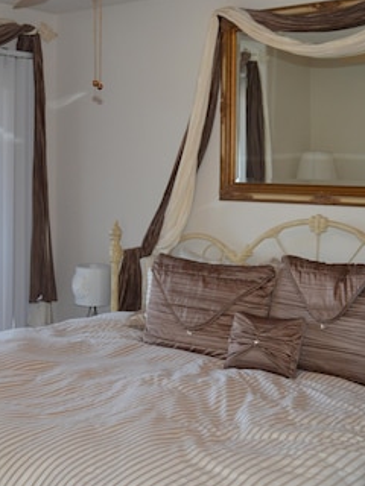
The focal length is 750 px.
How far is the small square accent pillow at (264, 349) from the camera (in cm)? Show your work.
Edge pixels: (228, 339), (301, 349)
Actual span ≈ 29.6 cm
Apparent span = √((301 − 228)² + (349 − 339)²) = 74 px
Distance from the camera = focal length × actual span / apparent span = 750 × 29.6 / 74 = 300.0 cm
